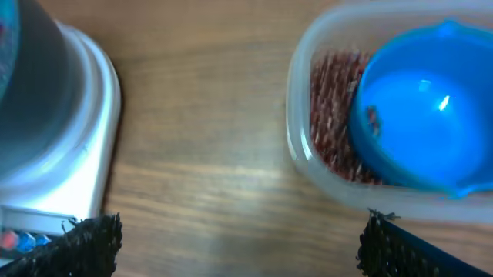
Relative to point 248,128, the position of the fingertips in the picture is lower.
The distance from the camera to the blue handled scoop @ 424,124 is 162 mm.
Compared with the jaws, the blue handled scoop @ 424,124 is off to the right.
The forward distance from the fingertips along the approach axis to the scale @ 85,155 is 100 mm.
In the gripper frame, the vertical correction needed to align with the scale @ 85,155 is 23 mm down.
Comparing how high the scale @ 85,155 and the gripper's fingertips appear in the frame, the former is higher.
